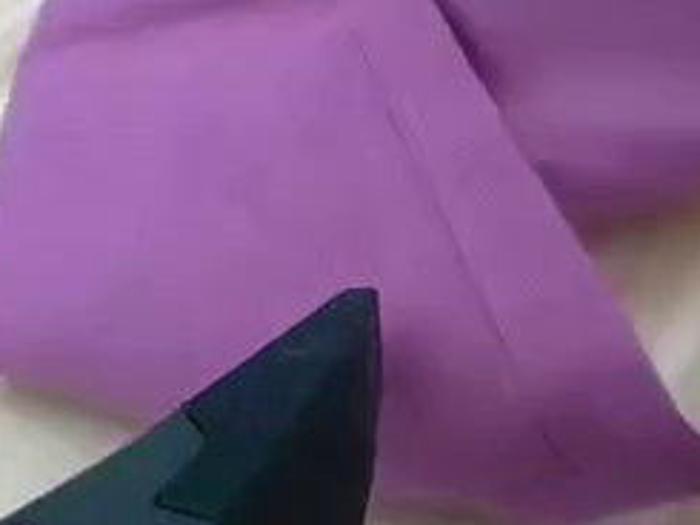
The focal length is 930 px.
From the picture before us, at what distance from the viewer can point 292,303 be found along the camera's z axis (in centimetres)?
12.1

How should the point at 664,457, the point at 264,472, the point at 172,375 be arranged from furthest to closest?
the point at 172,375, the point at 664,457, the point at 264,472

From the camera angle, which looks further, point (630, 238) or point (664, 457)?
point (630, 238)

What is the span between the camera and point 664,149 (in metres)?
0.116

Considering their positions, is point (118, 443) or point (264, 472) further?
point (118, 443)

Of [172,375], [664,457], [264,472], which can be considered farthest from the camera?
[172,375]

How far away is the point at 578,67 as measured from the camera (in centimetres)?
11.9

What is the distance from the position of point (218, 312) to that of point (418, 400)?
0.030 meters

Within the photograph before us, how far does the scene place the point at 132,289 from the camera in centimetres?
12.9

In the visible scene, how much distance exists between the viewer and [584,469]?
0.349 feet

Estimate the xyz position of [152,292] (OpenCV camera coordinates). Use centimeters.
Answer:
(-2.6, 0.4, 12.8)

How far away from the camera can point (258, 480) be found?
0.068m

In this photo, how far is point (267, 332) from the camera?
12.1 cm

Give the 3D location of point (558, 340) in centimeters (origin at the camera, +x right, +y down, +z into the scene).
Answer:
(2.4, 0.9, 10.4)

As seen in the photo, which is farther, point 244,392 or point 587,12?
point 587,12

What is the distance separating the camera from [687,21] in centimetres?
11.4

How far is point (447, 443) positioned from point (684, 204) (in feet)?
0.201

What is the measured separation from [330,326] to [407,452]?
0.027 metres

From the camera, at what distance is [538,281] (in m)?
0.106

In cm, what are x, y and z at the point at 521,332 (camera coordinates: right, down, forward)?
(2.0, 0.8, 10.6)

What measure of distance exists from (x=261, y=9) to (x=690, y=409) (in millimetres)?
86

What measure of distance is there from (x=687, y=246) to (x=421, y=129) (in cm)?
5.1

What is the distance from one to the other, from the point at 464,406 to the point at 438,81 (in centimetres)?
4.2
